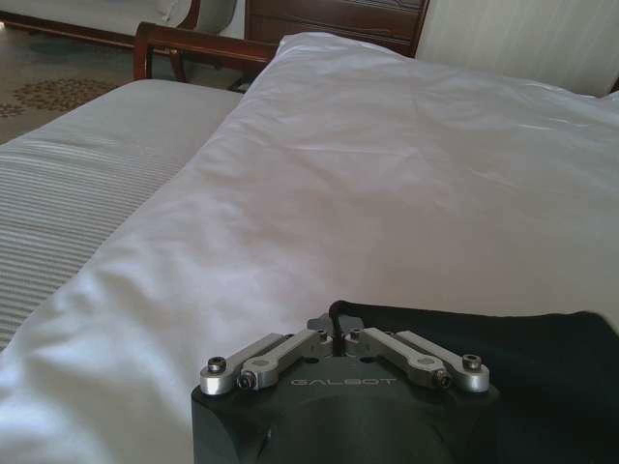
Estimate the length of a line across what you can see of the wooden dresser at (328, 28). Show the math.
Physical size ≈ 110.6 cm
Edges: (246, 28), (422, 28)
Apparent size = 422 - 246 = 176 px
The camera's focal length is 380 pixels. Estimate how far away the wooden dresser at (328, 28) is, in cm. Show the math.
Depth = focal length * physical size / apparent size = 380 * 110.6 / 176 = 238.8 cm
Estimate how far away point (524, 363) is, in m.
0.24
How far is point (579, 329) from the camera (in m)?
0.28
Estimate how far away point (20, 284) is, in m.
0.47
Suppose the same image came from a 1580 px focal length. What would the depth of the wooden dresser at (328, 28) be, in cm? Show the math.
Depth = focal length * physical size / apparent size = 1580 * 110.6 / 176 = 992.9 cm
